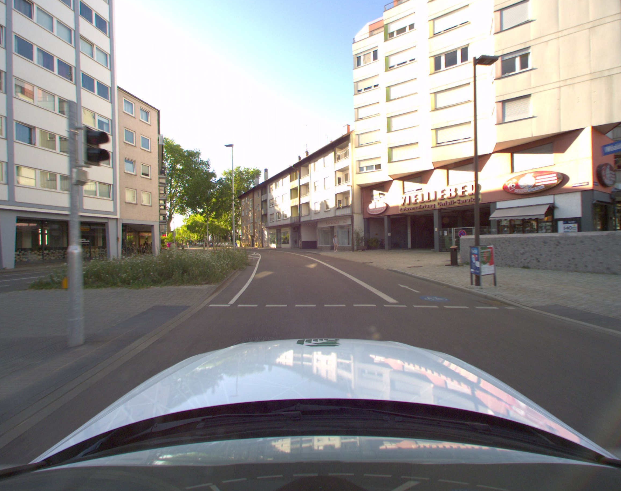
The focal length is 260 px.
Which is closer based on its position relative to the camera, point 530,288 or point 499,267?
point 530,288

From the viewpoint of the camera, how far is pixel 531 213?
50.2 ft

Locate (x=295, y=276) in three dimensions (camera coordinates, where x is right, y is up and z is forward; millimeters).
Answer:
(-689, -1341, 11593)

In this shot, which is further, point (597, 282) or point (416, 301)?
point (597, 282)

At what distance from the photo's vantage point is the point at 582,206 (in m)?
14.1

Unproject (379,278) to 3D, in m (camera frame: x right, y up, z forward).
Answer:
(2.94, -1.40, 11.19)

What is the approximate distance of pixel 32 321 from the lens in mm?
6098

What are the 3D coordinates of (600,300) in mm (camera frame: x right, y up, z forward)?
(7208, -1341, 6431)

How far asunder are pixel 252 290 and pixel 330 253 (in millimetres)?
18462

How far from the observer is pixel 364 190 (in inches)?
1141

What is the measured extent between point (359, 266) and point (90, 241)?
24700mm

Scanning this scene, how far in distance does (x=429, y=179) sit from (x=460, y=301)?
17399mm

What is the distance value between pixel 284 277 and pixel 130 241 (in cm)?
3031

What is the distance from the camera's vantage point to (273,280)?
10465 millimetres

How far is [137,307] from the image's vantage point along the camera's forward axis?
6.80 m

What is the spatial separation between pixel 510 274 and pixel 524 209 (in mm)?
8592

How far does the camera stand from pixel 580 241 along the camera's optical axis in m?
9.17

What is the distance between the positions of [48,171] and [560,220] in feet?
110

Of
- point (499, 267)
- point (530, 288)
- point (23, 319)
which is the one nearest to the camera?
point (23, 319)

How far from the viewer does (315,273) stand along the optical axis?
12761 millimetres

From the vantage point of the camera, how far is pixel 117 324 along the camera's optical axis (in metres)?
5.67

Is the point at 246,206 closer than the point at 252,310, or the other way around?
the point at 252,310

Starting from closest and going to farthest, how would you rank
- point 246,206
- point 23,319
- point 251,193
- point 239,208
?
point 23,319 → point 251,193 → point 246,206 → point 239,208
